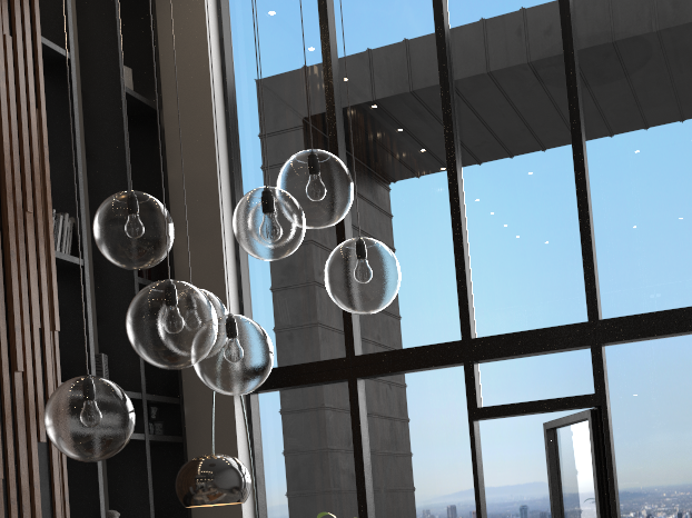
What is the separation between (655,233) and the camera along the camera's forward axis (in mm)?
6225

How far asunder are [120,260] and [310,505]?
13.7 feet

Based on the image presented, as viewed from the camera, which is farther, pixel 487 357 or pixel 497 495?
pixel 497 495

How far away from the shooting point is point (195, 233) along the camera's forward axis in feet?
24.2

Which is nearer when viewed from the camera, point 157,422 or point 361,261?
point 361,261

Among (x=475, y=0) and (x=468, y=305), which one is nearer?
(x=468, y=305)

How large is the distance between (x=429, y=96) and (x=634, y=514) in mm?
3199

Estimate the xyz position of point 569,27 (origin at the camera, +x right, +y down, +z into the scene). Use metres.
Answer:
(1.45, -1.48, 6.66)

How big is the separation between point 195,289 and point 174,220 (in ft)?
16.2

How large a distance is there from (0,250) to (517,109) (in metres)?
3.40

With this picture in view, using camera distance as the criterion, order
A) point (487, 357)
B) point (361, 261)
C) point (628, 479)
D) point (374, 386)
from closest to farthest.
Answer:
point (361, 261)
point (628, 479)
point (487, 357)
point (374, 386)

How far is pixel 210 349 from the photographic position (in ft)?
8.74

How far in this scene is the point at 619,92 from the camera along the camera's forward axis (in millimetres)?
6530

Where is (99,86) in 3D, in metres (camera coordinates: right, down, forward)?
(-1.71, -1.16, 7.36)

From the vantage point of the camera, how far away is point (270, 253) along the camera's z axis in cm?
255

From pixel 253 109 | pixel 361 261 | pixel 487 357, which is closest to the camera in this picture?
pixel 361 261

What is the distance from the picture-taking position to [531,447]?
23.6 metres

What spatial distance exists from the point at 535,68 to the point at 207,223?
8.34 ft

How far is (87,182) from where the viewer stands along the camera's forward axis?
23.8 ft

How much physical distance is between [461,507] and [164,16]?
426 cm

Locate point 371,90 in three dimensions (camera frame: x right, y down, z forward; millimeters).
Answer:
(189, -1165, 7311)

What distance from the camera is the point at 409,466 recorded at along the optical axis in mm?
6591

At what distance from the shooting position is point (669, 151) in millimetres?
6309
